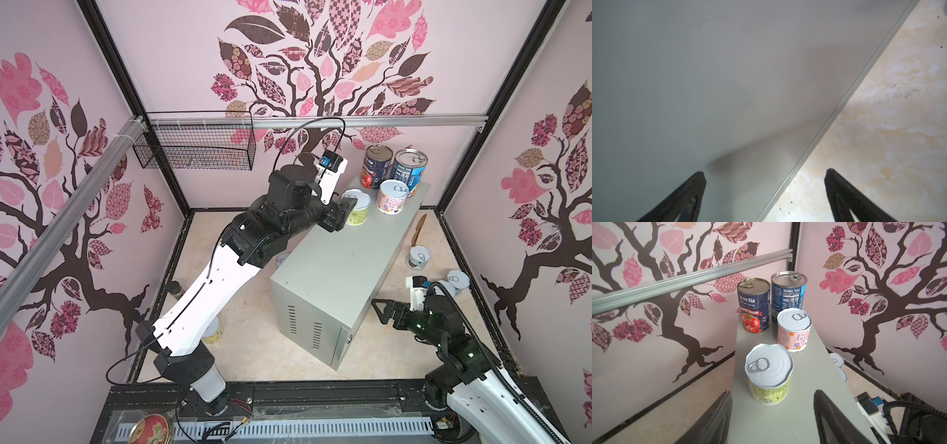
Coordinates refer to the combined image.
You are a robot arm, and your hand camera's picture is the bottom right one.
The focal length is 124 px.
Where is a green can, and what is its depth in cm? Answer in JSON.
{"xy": [769, 376], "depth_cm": 17.8}
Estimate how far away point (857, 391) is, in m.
0.564
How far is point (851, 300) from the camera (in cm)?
57.9
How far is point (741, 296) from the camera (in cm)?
26.4
